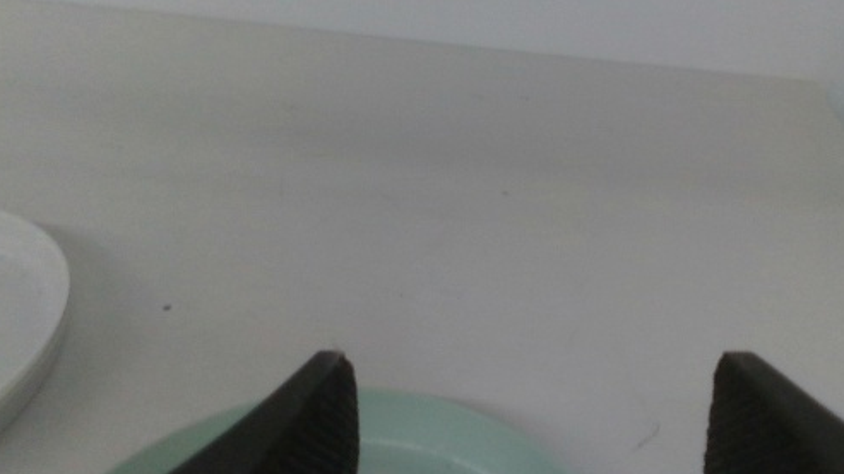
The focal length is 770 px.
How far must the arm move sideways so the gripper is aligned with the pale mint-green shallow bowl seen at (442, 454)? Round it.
3 centimeters to the left
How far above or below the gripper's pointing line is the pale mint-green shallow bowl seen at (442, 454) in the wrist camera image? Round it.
11 centimeters down
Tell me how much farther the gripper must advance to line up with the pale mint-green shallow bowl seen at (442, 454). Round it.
13 centimeters
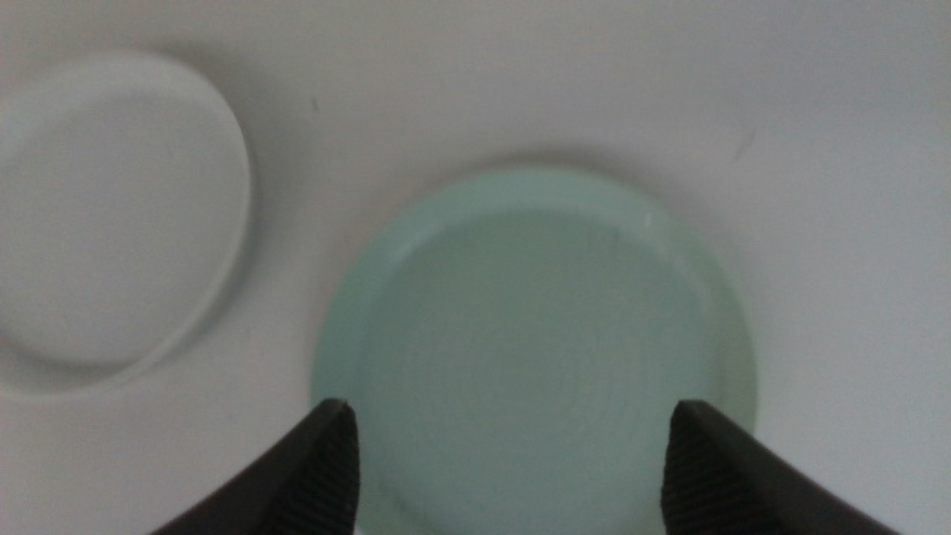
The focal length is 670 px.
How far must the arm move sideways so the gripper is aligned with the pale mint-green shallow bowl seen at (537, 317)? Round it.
2 centimeters to the right
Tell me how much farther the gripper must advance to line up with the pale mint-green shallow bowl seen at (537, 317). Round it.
17 centimeters
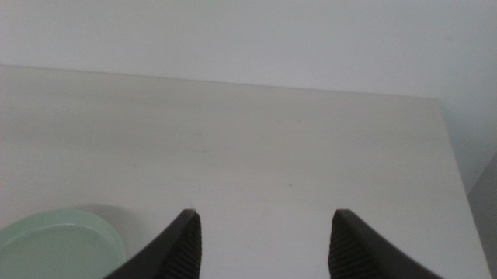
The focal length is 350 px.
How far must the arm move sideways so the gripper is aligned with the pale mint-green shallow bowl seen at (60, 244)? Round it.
23 centimeters to the left
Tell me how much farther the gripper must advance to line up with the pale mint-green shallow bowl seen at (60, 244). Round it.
25 centimeters
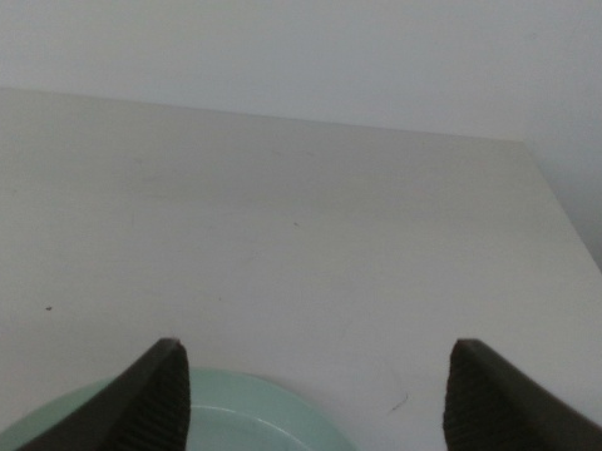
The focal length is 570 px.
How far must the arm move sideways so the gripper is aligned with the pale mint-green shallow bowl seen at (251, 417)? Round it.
3 centimeters to the left
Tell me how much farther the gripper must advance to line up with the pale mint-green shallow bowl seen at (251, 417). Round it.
13 centimeters
